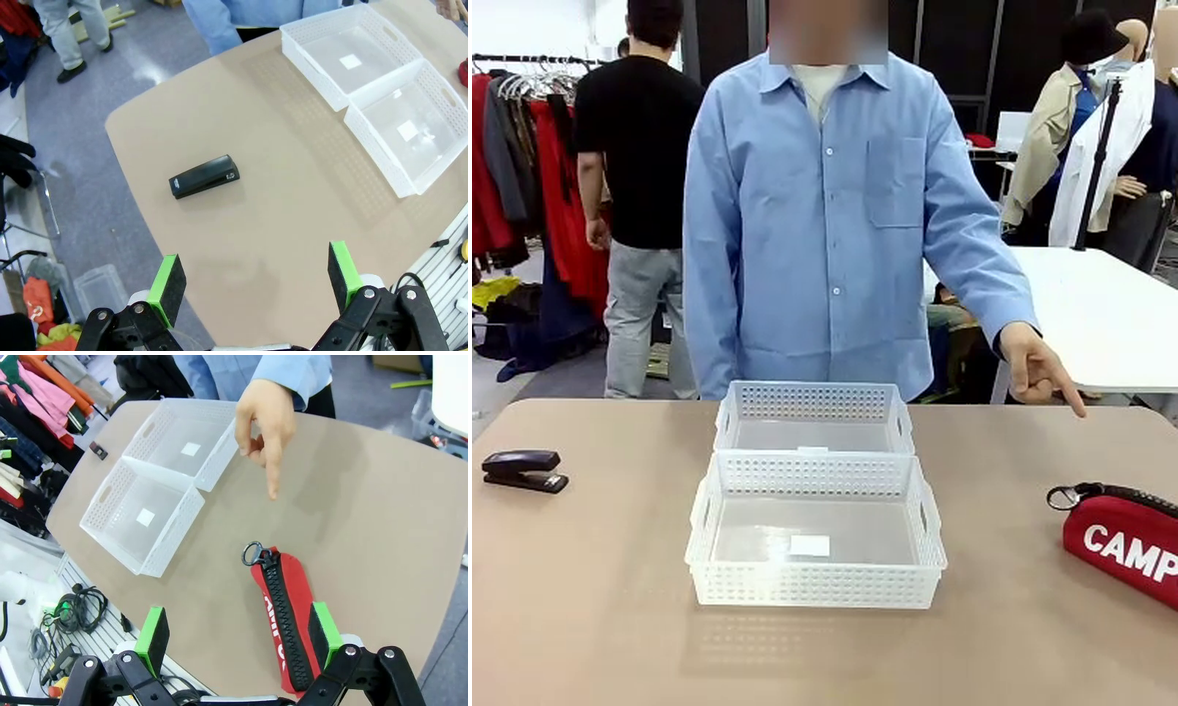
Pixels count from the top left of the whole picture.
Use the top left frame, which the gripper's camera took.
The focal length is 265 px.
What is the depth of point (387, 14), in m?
0.609
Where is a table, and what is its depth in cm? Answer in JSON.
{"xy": [292, 212], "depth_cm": 45.0}
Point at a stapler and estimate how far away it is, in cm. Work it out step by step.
Pixel: (204, 177)
Edge pixels: (171, 189), (235, 165)
Size in the image = √((235 − 171)² + (189 − 165)²) = 68 px
Physical size ≈ 11.5 cm
Depth = focal length × physical size / size in the image = 265 × 11.5 / 68 = 44.8 cm
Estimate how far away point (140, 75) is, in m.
1.710
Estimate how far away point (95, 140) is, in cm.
156.3
